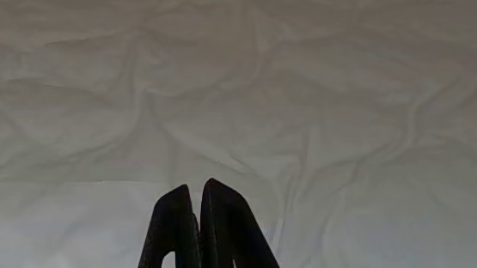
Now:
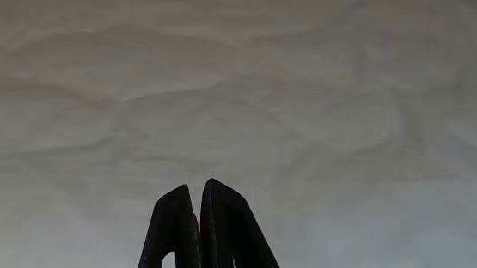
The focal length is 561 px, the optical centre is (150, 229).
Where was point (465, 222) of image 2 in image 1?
[134, 221]
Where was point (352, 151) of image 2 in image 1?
[68, 153]
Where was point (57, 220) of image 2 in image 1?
out of view
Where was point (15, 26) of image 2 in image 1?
out of view
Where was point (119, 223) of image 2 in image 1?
out of view
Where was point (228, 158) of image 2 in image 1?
out of view
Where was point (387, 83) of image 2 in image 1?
[143, 88]
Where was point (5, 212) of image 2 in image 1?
out of view
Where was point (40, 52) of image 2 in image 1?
out of view
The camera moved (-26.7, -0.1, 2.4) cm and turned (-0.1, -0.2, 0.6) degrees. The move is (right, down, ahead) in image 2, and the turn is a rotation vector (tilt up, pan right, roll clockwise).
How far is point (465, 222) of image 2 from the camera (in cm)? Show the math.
In image 1: (134, 221)
Lens distortion: small
With the camera's turn undone = (134, 221) rotated by (0.1, 0.2, -0.6) degrees = (136, 220)
Shift in x = 136 - 465 = -329 px
Pixels from centre = 136 - 150 = -14 px
Depth = (focal length * move right - pixels from centre * move ahead) / shift = (561 * (-26.7) - (-14) * 2.4) / (-329) = (-14978.7 - (-33.6)) / (-329) = -14945.1 / (-329) = 45.4 cm
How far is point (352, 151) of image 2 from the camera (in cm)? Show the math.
In image 1: (68, 153)
Lens distortion: small
With the camera's turn undone = (68, 153) rotated by (0.1, 0.2, -0.6) degrees = (69, 153)
Shift in x = 69 - 352 = -283 px
Pixels from centre = 69 - 150 = -81 px
Depth = (focal length * move right - pixels from centre * move ahead) / shift = (561 * (-26.7) - (-81) * 2.4) / (-283) = (-14978.7 - (-194.4)) / (-283) = -14784.3 / (-283) = 52.2 cm
